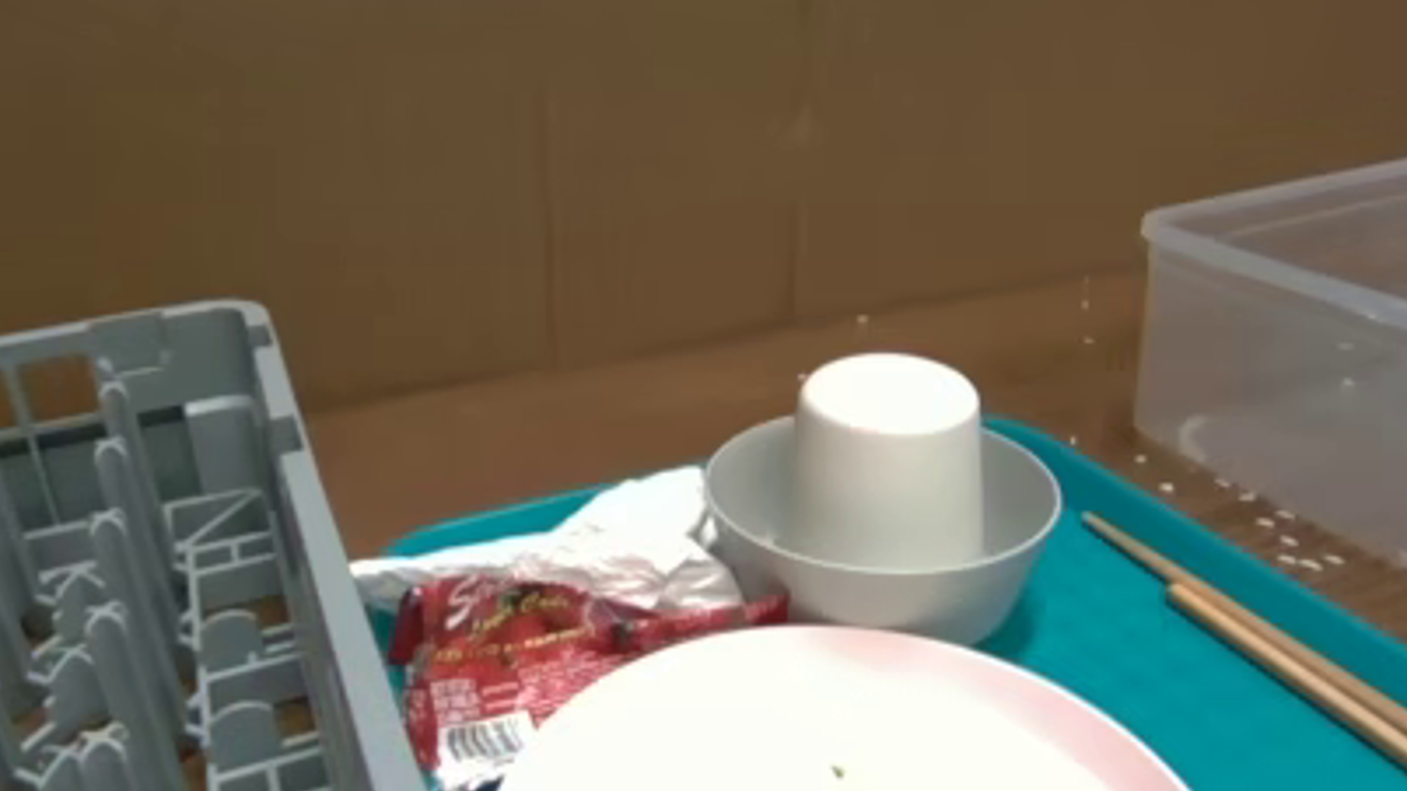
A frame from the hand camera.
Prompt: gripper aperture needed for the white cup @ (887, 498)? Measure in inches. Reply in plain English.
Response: The span of the white cup @ (887, 498) from edge to edge is 2.3 in.

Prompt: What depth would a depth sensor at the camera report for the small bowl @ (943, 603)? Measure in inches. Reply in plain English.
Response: Judging by eye, the small bowl @ (943, 603) is 13.9 in from the camera.

